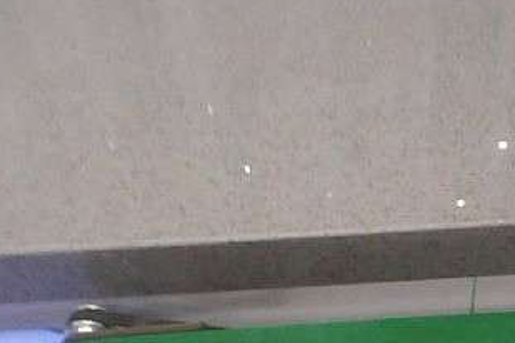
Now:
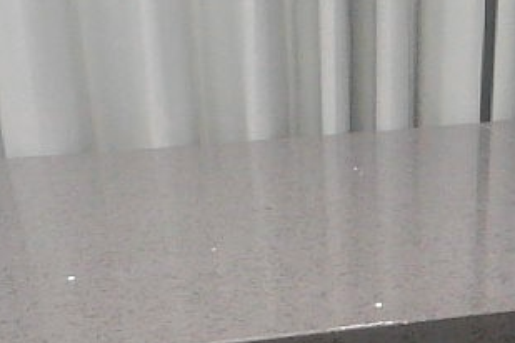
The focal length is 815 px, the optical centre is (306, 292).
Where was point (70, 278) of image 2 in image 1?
[209, 109]
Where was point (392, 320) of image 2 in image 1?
out of view
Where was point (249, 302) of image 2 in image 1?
[421, 165]
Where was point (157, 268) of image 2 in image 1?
[309, 100]
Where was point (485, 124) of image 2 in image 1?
out of view
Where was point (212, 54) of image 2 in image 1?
out of view
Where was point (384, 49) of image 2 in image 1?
out of view
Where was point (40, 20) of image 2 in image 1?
out of view
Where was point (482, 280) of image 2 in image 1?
out of view
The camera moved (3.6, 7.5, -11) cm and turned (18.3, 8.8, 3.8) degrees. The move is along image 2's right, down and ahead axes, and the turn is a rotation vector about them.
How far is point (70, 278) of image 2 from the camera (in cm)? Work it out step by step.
Match in image 1: (209, 109)
Lens distortion: small
Corrected for the turn = (209, 109) rotated by (-18.3, -8.8, -3.8) degrees = (77, 382)
Shift in y = 382 - 278 = 104 px
Pixels from centre = 382 - 292 = 90 px
Depth = (focal length * move down - pixels from centre * move ahead) / shift = (815 * 7.5 - 90 * (-11)) / 104 = (6112.5 - (-990)) / 104 = 7102.5 / 104 = 68.3 cm
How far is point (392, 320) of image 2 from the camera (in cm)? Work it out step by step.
Match in image 1: out of view, so can't triangulate
Depth ≈ 57.7 cm
